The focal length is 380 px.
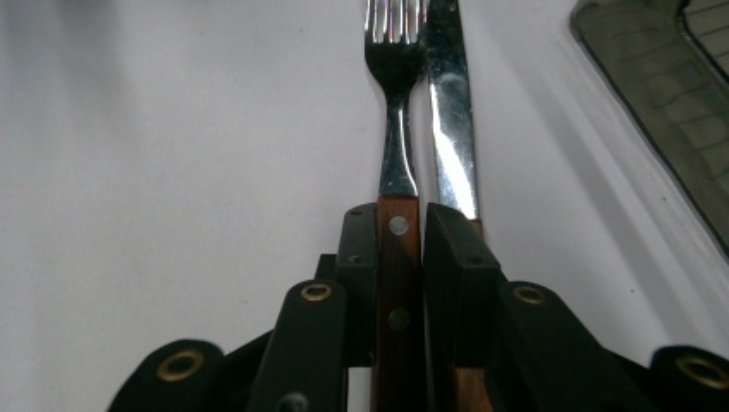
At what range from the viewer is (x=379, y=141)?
130 millimetres

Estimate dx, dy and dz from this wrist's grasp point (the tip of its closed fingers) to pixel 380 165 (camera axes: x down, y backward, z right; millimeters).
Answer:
(-20, -15, -3)

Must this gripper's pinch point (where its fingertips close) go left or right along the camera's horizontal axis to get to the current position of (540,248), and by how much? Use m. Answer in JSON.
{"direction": "right", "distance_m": 0.047}

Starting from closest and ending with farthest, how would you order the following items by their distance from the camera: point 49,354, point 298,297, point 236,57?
point 298,297
point 49,354
point 236,57

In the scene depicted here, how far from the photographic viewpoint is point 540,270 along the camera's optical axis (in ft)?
0.378

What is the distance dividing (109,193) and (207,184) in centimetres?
3.3

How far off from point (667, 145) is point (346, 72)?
4.39 inches

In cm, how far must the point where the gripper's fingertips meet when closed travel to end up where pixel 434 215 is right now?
2.5

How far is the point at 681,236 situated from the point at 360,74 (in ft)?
0.394

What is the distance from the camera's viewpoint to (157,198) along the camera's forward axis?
123 millimetres

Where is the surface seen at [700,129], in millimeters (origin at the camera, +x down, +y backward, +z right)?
(-23, -110, 100)

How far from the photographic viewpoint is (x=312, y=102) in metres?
0.135

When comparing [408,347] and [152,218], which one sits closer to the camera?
[408,347]

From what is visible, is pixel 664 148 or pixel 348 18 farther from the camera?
pixel 348 18

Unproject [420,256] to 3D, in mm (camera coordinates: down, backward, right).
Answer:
(12, -90, 13)

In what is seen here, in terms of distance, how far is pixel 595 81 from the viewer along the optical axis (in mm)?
138

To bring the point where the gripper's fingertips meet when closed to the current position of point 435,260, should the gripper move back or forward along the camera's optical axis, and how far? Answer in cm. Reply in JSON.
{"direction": "back", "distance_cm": 3.1}

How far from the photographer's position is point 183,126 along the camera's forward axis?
0.132 metres

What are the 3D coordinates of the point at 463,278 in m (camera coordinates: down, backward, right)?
(0.013, -0.067, 0.018)

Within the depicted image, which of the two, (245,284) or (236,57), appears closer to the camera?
(245,284)

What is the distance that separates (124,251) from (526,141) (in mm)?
138

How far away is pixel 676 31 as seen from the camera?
0.108 metres

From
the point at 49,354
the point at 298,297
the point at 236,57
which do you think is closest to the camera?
the point at 298,297

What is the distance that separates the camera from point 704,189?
0.376 feet

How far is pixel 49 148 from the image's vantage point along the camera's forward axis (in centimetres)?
12.9

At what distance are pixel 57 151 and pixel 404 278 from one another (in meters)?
0.128
